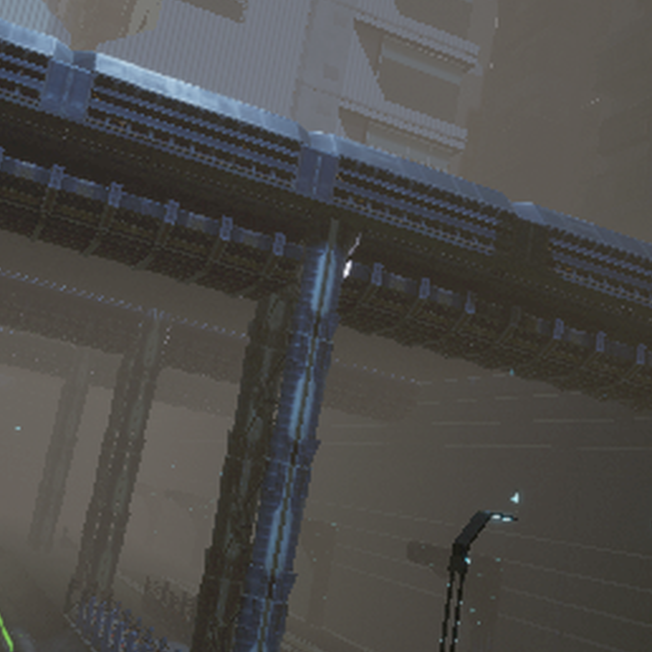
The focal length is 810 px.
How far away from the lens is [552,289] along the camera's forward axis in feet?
73.6

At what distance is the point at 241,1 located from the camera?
4852cm

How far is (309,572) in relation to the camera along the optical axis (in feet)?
141

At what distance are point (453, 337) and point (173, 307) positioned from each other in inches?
541

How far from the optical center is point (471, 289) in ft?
70.7

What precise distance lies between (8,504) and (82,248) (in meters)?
57.9

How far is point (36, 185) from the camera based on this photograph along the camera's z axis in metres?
16.8

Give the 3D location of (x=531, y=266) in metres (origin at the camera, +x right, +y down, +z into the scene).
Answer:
(4.84, -1.47, 21.55)

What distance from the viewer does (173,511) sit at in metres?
64.3

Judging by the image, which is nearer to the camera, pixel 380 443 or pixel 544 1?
pixel 380 443

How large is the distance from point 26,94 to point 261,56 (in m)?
34.0

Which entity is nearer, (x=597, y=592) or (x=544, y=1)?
(x=597, y=592)

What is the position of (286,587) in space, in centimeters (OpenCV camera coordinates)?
(-98, 578, 1802)

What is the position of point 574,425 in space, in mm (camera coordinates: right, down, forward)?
(8045, 3392, 29727)

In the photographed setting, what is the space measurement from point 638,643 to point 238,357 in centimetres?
1715

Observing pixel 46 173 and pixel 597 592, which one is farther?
pixel 597 592

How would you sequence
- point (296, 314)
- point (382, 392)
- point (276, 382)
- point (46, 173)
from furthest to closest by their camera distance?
point (382, 392) > point (276, 382) > point (296, 314) > point (46, 173)

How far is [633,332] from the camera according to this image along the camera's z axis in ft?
77.2

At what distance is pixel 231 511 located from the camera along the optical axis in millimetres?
19606

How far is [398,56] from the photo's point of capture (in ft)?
176

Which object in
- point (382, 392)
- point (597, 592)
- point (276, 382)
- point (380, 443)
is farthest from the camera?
point (380, 443)

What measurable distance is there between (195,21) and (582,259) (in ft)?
105

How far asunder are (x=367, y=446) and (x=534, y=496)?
452 inches
